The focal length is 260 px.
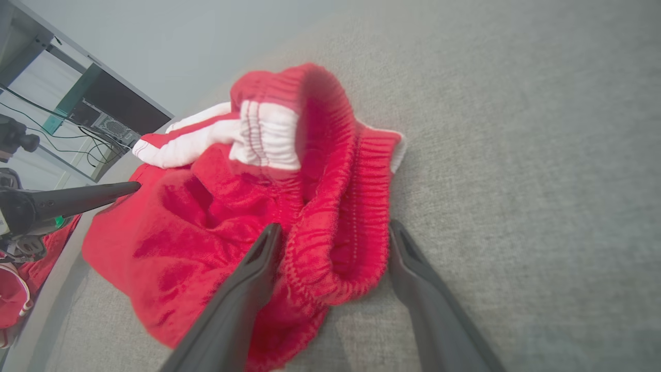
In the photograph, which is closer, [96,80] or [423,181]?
[423,181]

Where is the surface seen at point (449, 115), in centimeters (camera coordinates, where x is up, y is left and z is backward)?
(4.0, -5.2, -11.1)

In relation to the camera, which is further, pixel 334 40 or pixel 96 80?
pixel 96 80

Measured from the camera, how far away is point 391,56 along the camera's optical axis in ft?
0.504

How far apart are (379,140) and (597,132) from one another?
0.071m

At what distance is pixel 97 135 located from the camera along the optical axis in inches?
52.19

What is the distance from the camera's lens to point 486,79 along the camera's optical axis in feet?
0.360

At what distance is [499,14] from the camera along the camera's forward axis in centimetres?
12.5

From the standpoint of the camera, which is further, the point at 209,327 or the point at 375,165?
the point at 375,165

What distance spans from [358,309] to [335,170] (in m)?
0.053

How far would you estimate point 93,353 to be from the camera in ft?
0.613

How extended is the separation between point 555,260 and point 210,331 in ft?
0.315

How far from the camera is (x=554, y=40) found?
102 mm

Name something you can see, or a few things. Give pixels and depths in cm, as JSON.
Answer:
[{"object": "waistband", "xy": [364, 196], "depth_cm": 10.0}]

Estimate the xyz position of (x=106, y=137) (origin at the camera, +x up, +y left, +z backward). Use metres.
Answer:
(0.375, 1.199, -1.330)

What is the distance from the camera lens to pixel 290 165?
0.307ft

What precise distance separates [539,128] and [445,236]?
0.052 metres

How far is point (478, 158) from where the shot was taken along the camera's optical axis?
0.314ft
